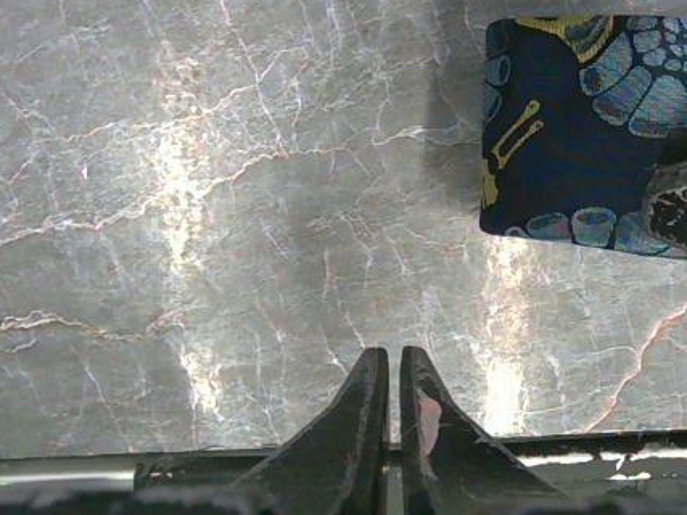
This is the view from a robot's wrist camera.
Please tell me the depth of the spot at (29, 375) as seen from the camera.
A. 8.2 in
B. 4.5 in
A
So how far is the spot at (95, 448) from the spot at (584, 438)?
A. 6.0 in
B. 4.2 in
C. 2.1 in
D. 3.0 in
A
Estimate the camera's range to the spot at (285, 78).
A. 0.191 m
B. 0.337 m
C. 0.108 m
A
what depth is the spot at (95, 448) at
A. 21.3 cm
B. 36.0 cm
A
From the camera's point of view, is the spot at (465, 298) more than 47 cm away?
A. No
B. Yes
A
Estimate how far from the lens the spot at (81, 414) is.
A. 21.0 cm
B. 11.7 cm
A
